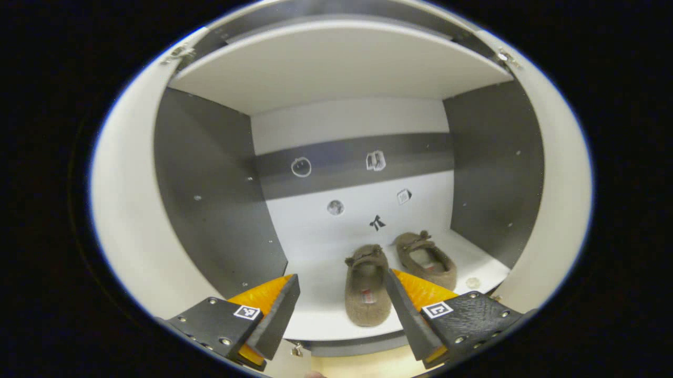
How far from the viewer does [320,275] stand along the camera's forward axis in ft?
1.161

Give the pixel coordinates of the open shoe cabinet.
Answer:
[210, 174]

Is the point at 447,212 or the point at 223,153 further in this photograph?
the point at 447,212

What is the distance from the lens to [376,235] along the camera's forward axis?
0.411 m

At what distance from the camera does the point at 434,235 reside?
1.371ft

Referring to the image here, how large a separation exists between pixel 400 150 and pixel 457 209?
10.04 inches

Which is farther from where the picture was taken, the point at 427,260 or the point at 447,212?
the point at 447,212

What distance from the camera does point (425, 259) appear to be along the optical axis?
0.931ft

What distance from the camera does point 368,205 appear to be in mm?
388

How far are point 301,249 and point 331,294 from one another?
6.43 inches

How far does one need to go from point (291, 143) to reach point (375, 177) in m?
0.206

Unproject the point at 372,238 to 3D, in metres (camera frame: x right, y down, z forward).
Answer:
(0.090, 0.141, 0.413)

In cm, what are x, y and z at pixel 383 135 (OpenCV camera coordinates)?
(10.1, -14.0, 34.7)

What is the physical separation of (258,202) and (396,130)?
357 mm

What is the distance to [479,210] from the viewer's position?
0.302 m

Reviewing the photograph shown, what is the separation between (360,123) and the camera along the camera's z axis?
0.338 m

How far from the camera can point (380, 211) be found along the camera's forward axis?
0.395 m

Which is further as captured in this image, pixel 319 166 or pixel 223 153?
pixel 319 166
